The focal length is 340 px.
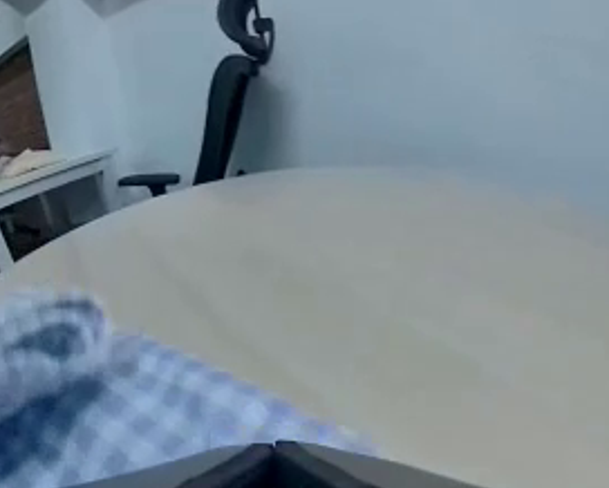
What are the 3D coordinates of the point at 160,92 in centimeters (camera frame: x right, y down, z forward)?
(-56.2, -61.1, 123.7)

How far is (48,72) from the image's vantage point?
1.248 m

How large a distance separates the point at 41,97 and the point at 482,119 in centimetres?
185.1

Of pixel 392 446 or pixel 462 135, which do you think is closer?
pixel 392 446

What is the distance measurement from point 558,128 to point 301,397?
0.941m

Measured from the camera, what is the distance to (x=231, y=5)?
68.0 cm

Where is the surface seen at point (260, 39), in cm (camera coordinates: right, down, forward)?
(-9.9, -50.2, 77.0)

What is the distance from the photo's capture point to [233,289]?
288 mm

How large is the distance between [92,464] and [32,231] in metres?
3.213

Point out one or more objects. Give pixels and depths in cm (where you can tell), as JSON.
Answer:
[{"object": "table", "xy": [527, 312], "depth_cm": 24.3}, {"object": "pants", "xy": [50, 395]}]

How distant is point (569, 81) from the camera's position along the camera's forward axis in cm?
69.6

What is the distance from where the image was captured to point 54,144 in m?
1.423

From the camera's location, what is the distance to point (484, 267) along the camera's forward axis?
1.009ft

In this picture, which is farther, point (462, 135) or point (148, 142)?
point (148, 142)

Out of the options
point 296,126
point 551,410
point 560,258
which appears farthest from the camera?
point 296,126

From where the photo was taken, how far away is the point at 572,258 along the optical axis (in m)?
0.318

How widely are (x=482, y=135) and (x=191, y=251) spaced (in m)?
0.822

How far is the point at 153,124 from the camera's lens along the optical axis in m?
1.313
